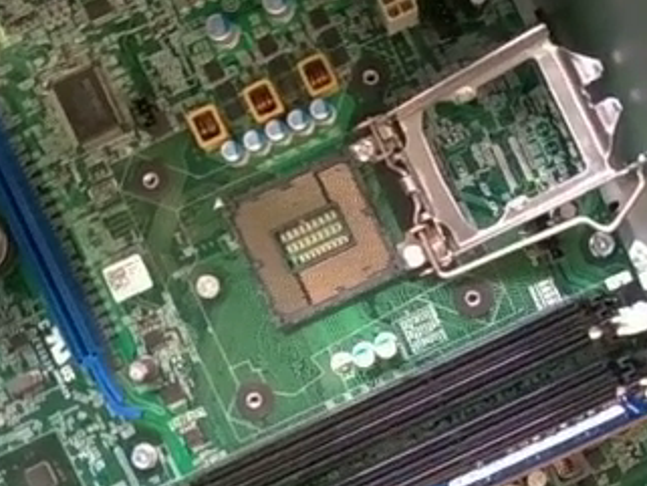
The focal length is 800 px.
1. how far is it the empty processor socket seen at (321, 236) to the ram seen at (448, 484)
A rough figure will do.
Roughly 8 cm in a straight line.
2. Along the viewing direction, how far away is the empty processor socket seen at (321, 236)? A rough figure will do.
About 25 cm from the camera.
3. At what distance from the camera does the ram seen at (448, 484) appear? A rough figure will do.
About 22 cm from the camera.
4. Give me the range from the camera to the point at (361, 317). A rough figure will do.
Close to 25 cm.
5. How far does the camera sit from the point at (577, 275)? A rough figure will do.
24 cm or so.
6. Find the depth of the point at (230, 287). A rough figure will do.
It's about 25 cm away.
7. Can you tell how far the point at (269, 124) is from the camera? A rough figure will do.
It's about 24 cm away.
